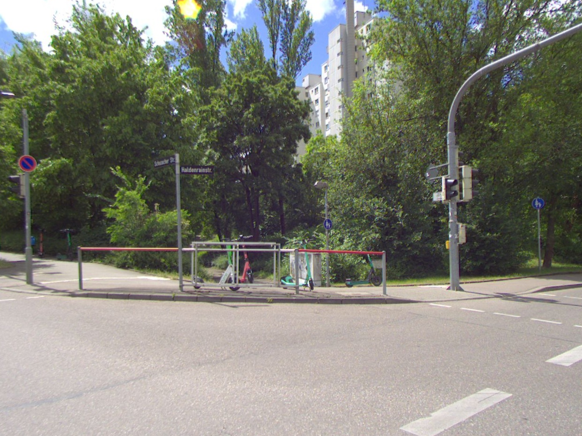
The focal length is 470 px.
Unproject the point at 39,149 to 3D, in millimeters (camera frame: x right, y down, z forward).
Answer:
(-13308, -3488, 24240)

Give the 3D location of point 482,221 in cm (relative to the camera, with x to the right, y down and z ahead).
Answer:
(768, 15, 1911)

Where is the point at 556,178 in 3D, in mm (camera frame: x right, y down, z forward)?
(12148, -1746, 22001)

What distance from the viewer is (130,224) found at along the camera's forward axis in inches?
713

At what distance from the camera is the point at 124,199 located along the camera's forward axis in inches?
702

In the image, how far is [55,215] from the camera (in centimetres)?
2225

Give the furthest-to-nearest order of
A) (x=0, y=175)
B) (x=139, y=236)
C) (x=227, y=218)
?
(x=227, y=218) > (x=0, y=175) > (x=139, y=236)

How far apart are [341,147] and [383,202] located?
424 cm

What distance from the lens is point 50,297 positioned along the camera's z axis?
9738mm

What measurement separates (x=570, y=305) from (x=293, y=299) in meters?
5.72

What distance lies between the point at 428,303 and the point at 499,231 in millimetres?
9813

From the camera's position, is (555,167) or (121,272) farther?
(555,167)

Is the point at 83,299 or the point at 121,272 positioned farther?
the point at 121,272

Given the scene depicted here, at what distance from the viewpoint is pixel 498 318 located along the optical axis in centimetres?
821

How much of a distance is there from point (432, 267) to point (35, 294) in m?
16.0

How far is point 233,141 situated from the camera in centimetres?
3007

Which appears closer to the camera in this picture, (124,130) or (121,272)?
(121,272)

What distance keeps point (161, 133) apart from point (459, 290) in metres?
16.9

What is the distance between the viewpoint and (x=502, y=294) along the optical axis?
1113 centimetres

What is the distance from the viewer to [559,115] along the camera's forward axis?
2194 centimetres

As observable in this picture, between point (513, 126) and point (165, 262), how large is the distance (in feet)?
44.9

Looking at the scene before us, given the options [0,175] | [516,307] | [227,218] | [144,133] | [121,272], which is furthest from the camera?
[227,218]

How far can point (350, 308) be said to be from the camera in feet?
29.7
